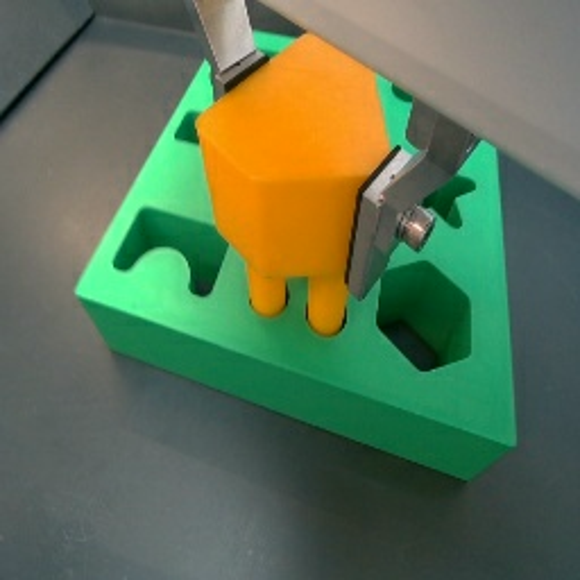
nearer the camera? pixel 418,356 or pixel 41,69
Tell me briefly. Looks like pixel 418,356.
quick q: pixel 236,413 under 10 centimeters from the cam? no
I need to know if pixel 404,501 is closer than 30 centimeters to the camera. yes
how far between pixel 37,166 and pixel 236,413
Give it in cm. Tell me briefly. About 25.2 centimeters, straight-line.
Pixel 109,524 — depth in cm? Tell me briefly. I'd estimate 18.6 centimeters.
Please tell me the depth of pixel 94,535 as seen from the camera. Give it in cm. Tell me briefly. Maybe 18.3 centimeters.
